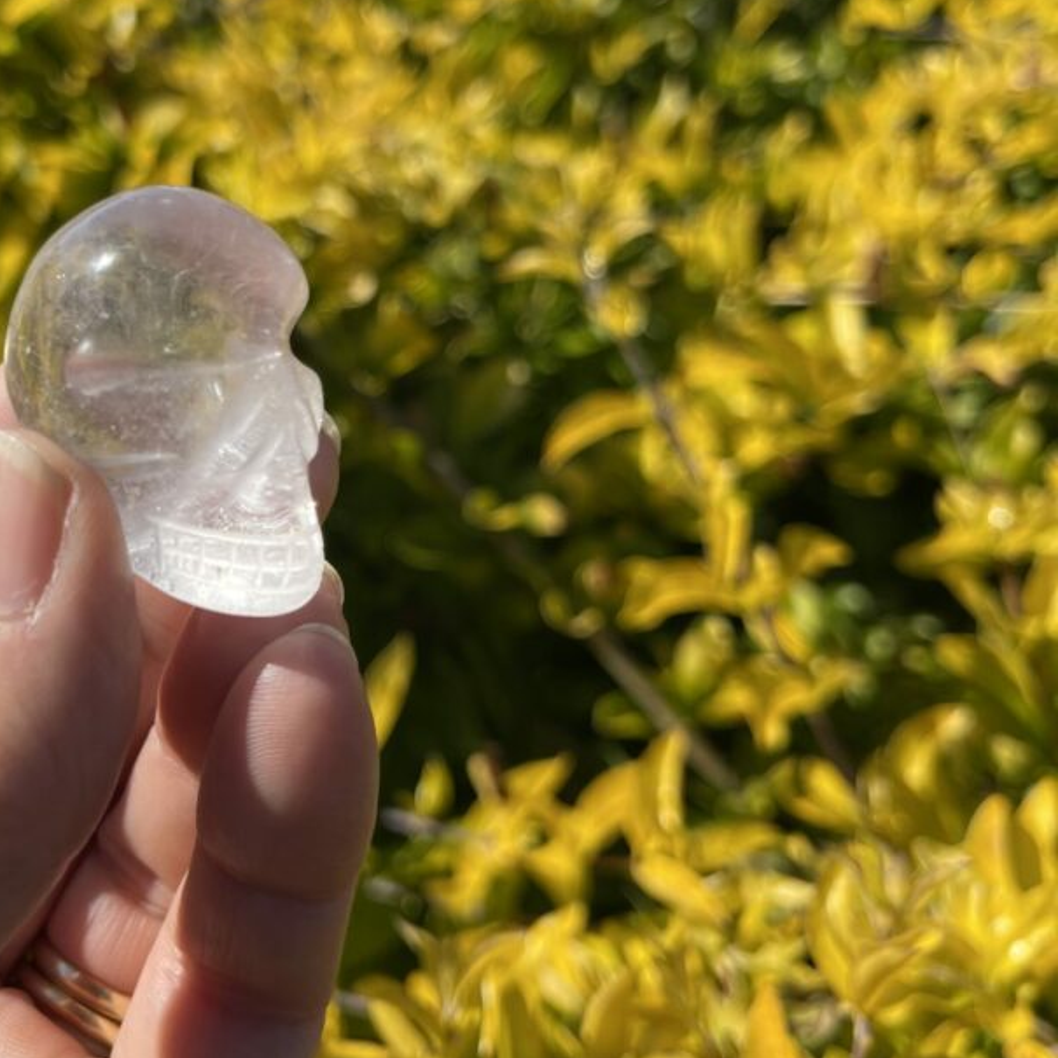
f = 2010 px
[request] Report the depth value at the gold ring at (72, 995). Answer in inches. Return JSON.
[reply] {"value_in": 7.4}
[request] Find the real distance, not the image one, between the gold ring at (72, 995) and the point at (170, 214). Answer in inches. Return JSON.
[reply] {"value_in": 3.1}
[request] Compare the depth of the point at (231, 763) and the point at (535, 728); which is closer to the camera? Return JSON.
[reply] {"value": "point at (231, 763)"}
[request] Estimate the camera's range to the carved crystal skull at (180, 390). Answer in inches. Return JSON.
[reply] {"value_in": 6.0}
[request] camera to the point at (170, 214) distance pls
Answer in inches. Return JSON.
[reply] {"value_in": 6.0}
